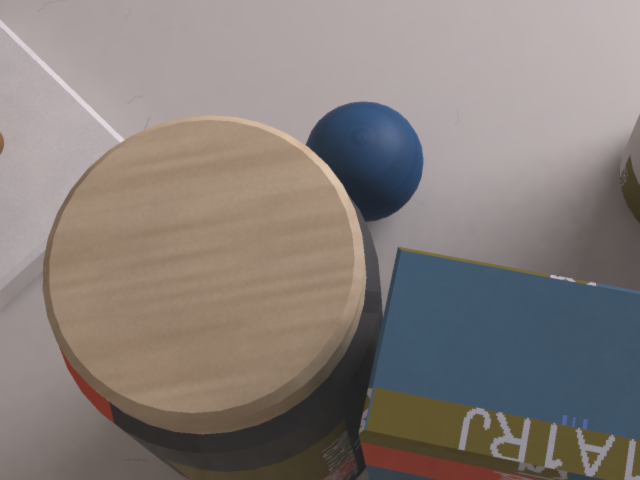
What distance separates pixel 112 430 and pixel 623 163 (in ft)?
0.62

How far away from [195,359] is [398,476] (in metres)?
0.05

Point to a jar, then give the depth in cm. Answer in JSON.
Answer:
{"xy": [219, 301], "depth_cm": 24.7}

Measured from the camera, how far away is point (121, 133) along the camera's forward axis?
425 millimetres

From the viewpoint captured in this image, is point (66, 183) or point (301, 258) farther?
point (66, 183)

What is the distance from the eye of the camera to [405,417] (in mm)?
208

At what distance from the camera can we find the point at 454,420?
207mm

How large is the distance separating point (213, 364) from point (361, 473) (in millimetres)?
143

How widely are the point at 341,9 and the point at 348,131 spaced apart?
0.255 ft

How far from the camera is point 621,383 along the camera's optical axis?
0.21 m

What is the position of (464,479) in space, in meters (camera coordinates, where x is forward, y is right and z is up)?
(0.232, 0.028, -0.047)

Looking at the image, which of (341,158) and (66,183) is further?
(66,183)

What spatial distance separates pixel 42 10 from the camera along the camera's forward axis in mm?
444

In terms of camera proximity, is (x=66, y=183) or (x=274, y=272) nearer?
(x=274, y=272)

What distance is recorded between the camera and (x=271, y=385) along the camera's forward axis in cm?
24.0

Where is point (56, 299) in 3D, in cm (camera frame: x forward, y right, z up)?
(24.9, -5.5, -1.2)

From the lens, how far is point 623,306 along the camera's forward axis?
0.695 ft

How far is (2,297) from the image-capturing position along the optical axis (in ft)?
1.31
